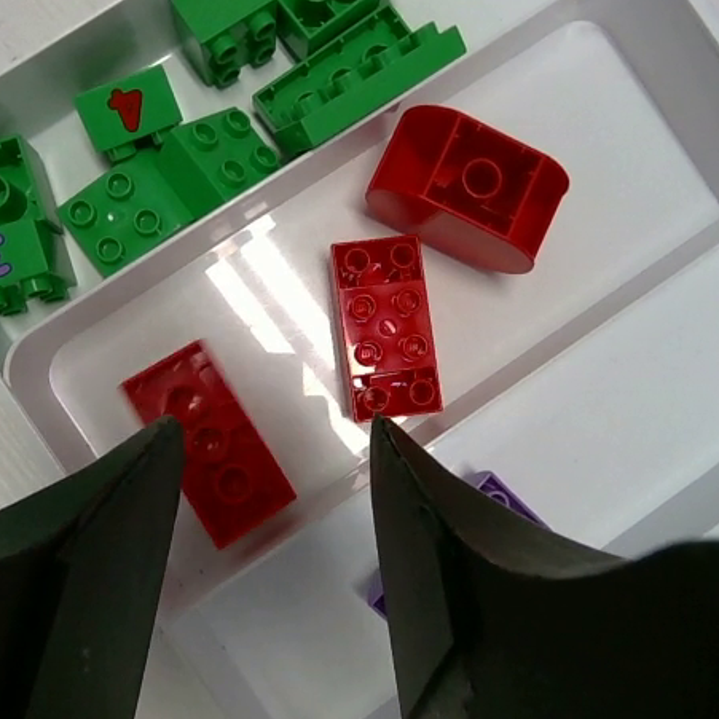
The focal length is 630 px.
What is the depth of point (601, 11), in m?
0.24
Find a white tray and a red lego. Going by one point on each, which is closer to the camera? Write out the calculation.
White tray: at (628, 380), depth ≈ 24.3 cm
Red lego: at (455, 184), depth ≈ 20.3 cm
Comparison: 20.3 < 24.3
Answer: red lego
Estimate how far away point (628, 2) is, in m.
0.23
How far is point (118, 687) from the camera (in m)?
0.10
